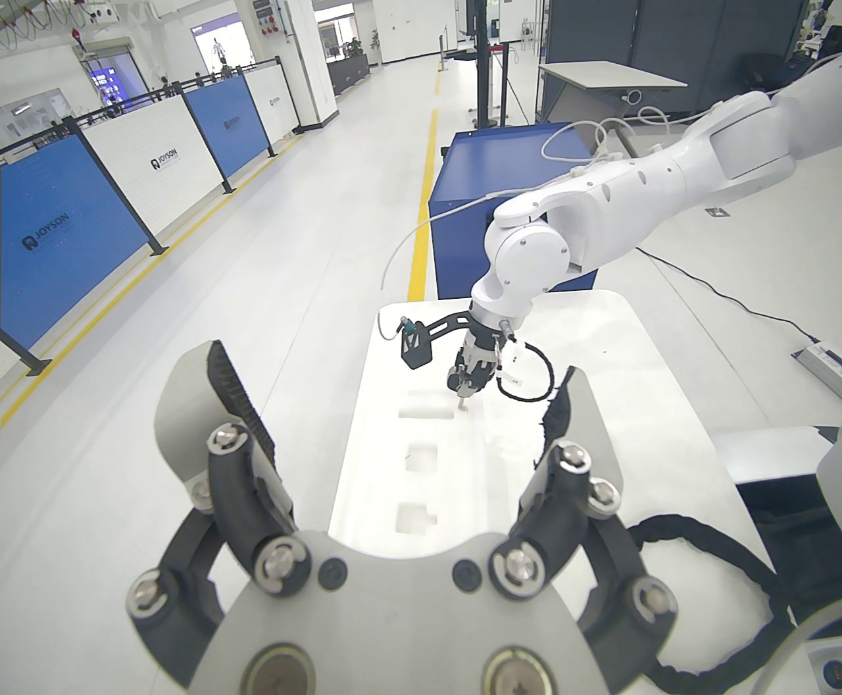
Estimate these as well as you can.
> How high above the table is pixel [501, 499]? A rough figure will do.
It's 0 centimetres up.
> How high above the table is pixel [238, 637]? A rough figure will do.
It's 43 centimetres up.
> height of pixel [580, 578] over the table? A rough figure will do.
It's 0 centimetres up.
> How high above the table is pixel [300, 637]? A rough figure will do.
It's 43 centimetres up.
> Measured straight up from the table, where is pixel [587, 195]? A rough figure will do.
It's 37 centimetres up.
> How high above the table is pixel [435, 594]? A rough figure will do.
It's 43 centimetres up.
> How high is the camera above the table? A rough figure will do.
The camera is at 50 centimetres.
